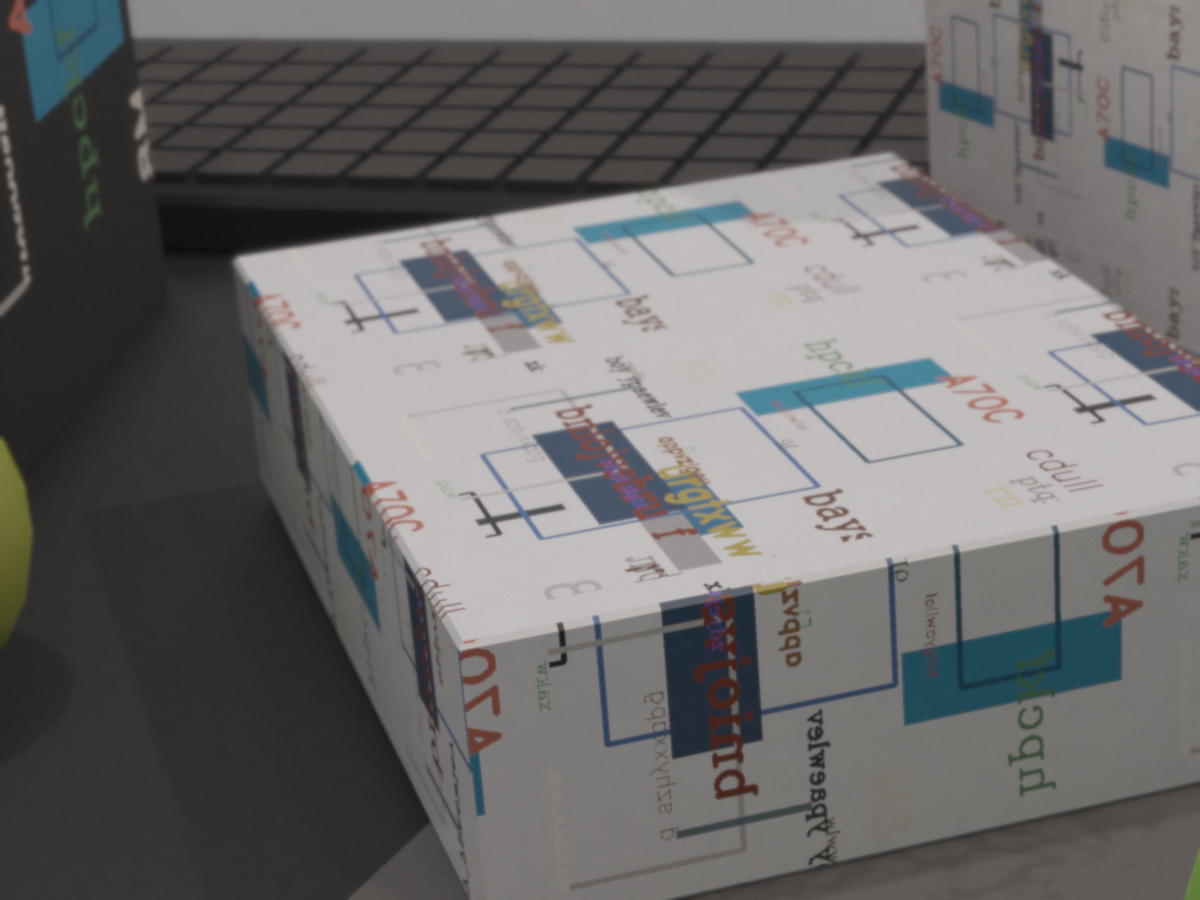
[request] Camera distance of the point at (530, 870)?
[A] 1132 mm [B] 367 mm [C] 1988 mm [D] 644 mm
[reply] [B]
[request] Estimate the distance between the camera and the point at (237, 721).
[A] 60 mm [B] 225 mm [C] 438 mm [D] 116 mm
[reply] [C]
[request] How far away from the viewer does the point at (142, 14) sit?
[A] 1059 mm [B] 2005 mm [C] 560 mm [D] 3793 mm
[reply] [A]
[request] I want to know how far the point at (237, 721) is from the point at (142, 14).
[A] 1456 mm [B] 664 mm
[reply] [B]
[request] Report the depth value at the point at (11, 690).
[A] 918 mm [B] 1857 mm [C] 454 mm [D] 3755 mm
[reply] [C]
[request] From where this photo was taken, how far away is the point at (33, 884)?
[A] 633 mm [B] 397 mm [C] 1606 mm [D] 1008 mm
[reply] [B]
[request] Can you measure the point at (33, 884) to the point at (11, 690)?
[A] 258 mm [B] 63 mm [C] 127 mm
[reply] [B]
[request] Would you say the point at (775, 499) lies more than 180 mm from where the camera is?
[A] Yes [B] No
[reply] [A]
